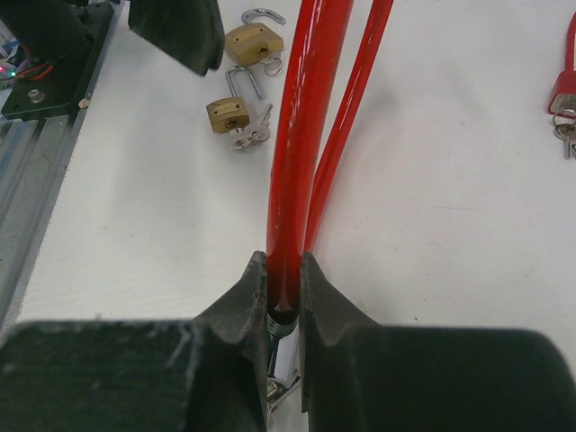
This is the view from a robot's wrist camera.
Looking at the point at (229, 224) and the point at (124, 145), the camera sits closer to the point at (229, 224).
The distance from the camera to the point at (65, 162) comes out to 28.1 centimeters.
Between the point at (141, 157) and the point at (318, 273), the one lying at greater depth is the point at (141, 157).
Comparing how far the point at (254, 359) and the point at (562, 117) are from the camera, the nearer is the point at (254, 359).
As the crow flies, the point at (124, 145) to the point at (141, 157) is 2.3 centimeters.
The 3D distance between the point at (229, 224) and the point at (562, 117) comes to 24.6 centimeters.
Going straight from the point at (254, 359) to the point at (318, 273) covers 5.1 centimeters.
